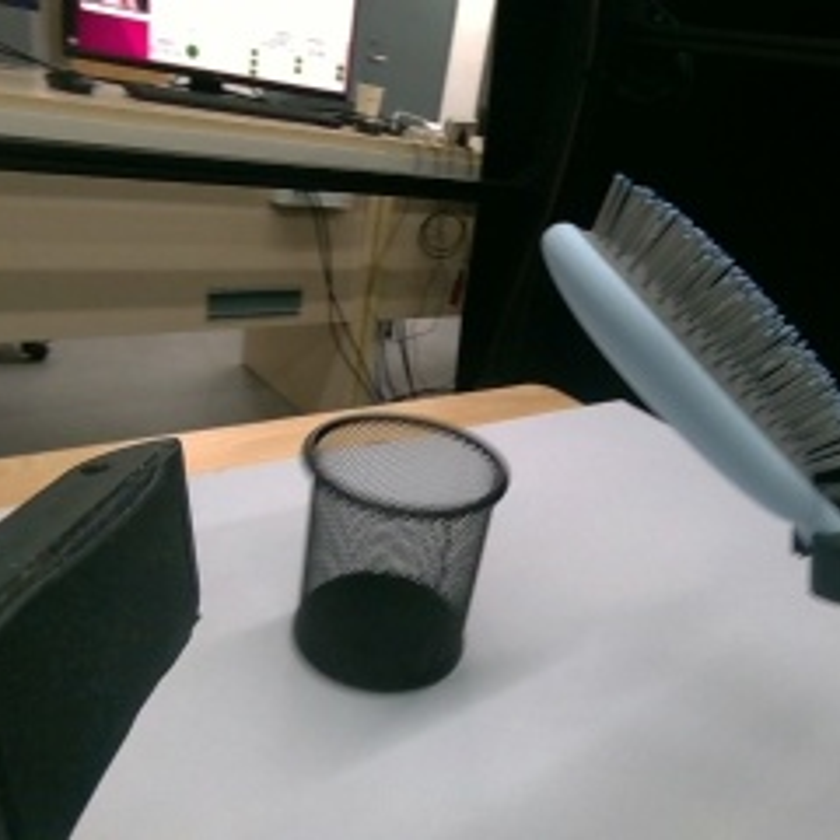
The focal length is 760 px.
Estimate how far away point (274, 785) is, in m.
0.282
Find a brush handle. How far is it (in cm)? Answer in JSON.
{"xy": [652, 358], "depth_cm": 20.0}
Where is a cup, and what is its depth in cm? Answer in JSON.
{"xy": [411, 477], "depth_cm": 35.8}
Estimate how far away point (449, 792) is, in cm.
29.3
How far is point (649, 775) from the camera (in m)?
0.319
